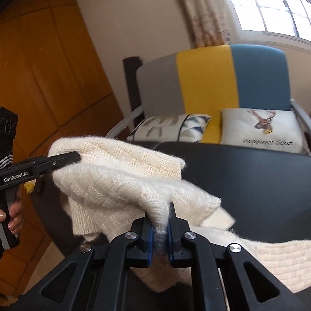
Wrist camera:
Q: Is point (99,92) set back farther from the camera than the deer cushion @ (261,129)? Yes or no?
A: yes
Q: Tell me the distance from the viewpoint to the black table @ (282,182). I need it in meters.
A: 0.271m
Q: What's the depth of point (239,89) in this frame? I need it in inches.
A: 28.6in
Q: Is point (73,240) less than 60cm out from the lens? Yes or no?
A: yes
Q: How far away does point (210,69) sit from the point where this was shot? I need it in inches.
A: 30.0in
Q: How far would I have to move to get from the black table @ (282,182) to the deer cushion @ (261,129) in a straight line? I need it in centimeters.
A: 42.1cm
